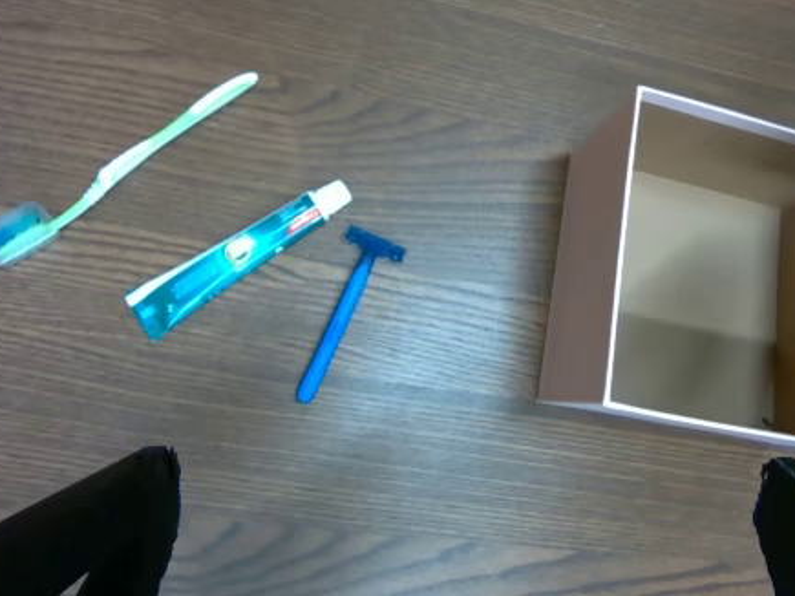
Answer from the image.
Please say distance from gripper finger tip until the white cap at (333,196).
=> 305 mm
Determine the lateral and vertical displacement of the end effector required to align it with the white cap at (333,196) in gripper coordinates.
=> left 88 mm, down 52 mm
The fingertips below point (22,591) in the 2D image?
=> no
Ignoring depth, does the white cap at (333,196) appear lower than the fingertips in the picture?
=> no
